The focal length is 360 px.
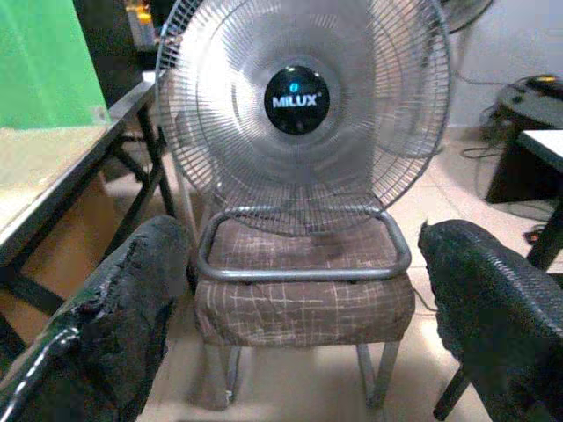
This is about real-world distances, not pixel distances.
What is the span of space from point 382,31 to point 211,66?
0.235 metres

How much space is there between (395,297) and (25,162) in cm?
56.3

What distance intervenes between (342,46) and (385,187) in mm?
233

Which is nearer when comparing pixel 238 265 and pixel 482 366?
pixel 482 366

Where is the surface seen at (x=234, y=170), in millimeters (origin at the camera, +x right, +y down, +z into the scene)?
(-75, -59, 567)

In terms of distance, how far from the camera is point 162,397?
866 mm

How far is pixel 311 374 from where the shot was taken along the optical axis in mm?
897

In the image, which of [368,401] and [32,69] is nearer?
[32,69]

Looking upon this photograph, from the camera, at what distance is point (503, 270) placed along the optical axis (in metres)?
0.069

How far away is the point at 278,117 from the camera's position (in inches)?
19.34

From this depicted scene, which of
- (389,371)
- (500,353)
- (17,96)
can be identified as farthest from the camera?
(389,371)

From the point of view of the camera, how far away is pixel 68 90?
1.631 ft

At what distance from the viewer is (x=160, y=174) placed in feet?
2.921

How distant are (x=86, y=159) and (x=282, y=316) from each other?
1.244 ft

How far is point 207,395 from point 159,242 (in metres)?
0.916

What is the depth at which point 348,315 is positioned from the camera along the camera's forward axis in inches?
23.25

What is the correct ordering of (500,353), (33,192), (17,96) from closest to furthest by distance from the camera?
(500,353) → (33,192) → (17,96)

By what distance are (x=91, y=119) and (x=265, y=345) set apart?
1.543ft

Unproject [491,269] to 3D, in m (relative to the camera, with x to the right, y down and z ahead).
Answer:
(0.042, 0.012, 0.071)

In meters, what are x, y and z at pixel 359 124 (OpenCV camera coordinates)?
(0.111, -0.119, 0.514)

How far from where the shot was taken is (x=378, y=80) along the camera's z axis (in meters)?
0.487

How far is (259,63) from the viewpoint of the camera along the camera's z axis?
0.483 meters

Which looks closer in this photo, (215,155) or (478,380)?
(478,380)
